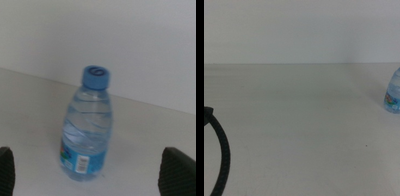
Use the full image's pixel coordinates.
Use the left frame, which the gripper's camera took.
Q1. Please tell me the depth of the bottle seen at (86, 128) as seen from the camera. Use centimeters. Leave out the unit.
A1. 29.6

Q2. What is the true length of the bottle seen at (86, 128), not its size in pixels? Use centimeters. Leave out the unit.
A2. 13.9

Q3. In the real world, how wide is the bottle seen at (86, 128)? Use centimeters. Leave out the unit.
A3. 6.1

